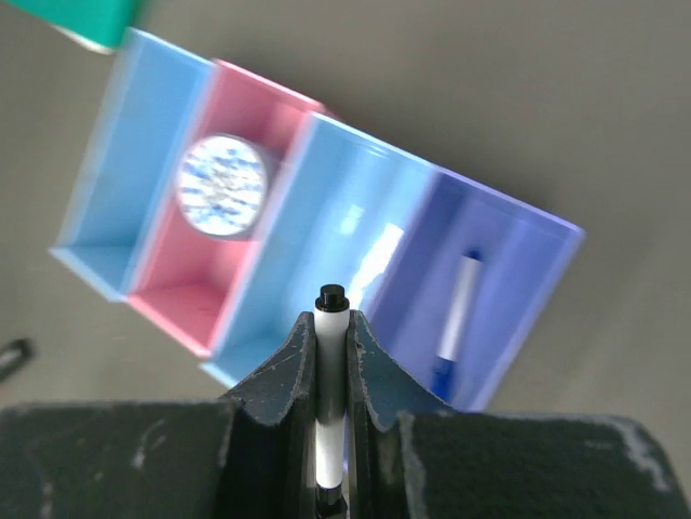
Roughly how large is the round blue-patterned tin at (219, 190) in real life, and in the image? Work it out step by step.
Real size ~ 6.1 cm
Opposite edges: (205, 232), (237, 138)
Apparent size = sqrt((237 - 205)**2 + (232 - 138)**2) = 99 px
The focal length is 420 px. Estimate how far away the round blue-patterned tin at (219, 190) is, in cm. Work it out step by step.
Depth = focal length * real size / apparent size = 420 * 6.1 / 99 = 25.9 cm
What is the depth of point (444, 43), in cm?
27.8
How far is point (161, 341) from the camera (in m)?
0.378
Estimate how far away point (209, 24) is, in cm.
34.5
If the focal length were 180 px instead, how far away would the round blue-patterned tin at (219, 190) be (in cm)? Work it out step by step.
Depth = focal length * real size / apparent size = 180 * 6.1 / 99 = 11.1 cm
